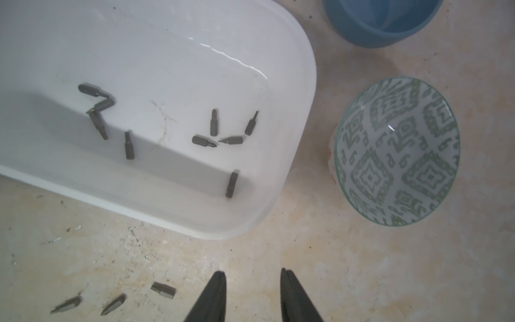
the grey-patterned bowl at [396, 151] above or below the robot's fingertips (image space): above
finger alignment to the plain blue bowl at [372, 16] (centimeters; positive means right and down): [12, -14]
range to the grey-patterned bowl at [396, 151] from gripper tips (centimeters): 19
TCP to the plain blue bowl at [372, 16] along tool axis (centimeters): 19
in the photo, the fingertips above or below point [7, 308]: above
